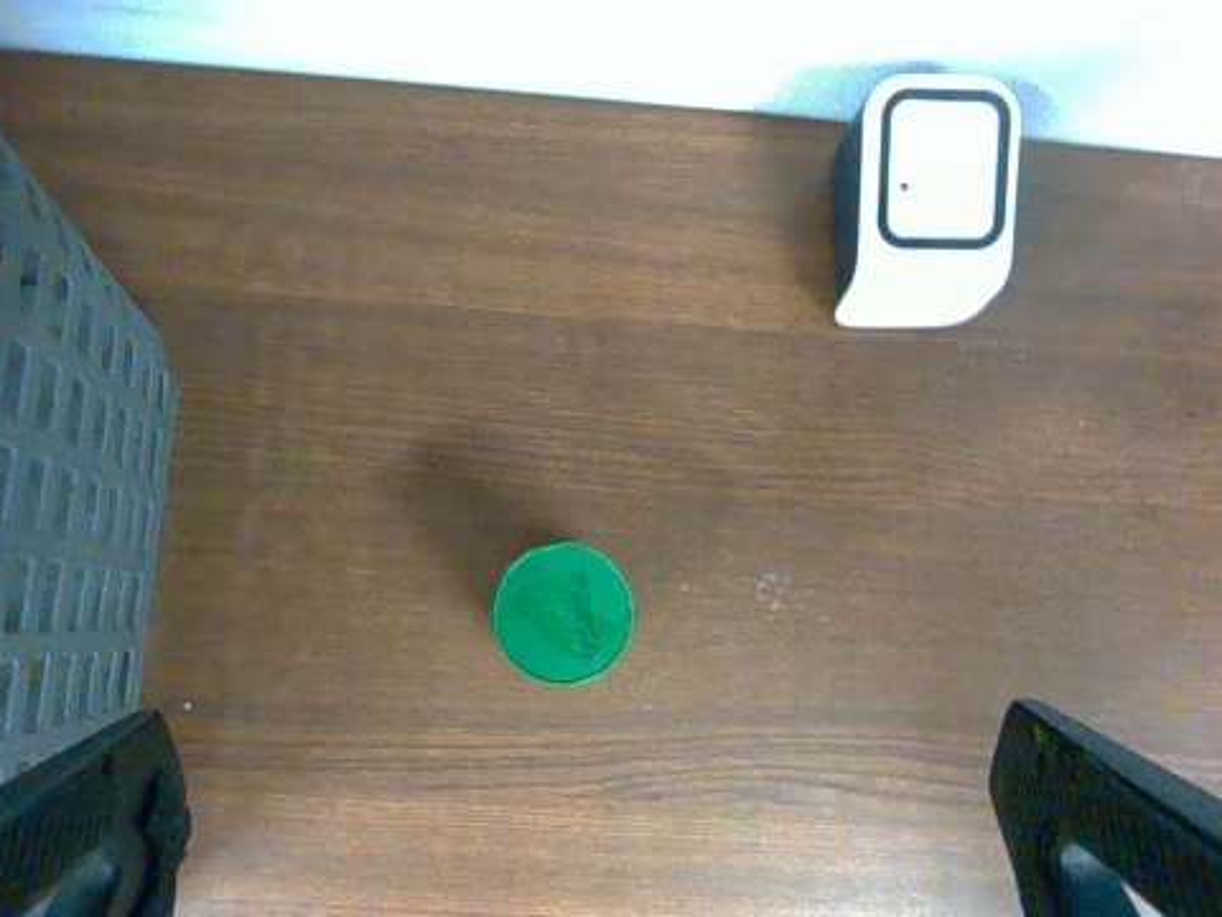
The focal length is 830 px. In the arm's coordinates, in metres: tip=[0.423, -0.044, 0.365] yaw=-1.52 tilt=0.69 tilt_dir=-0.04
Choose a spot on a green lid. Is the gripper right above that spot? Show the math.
Green lid: at (566, 607)
Where the gripper would land: (543, 675)
Error right in the picture ≈ 0.011 m
Error up in the picture ≈ 0.031 m
Picture right, in the arm's axes = (cos(yaw), sin(yaw)) = (cos(-1.52), sin(-1.52)) = (0.051, -0.999)
Picture up, in the arm's axes = (-sin(yaw), cos(yaw)) = (0.999, 0.051)
Move = error right × picture right + error up × picture up = 0.011 × (0.051, -0.999) + 0.031 × (0.999, 0.051) = (0.032, -0.009) m
Goal = tip + move = (0.423, -0.044) + (0.032, -0.009) = (0.455, -0.053) m
Distance to move = √(0.032² + (-0.009)²) = 0.033 m
Lined up (within 0.02 m)? 0.033 ≥ 0.02, so no
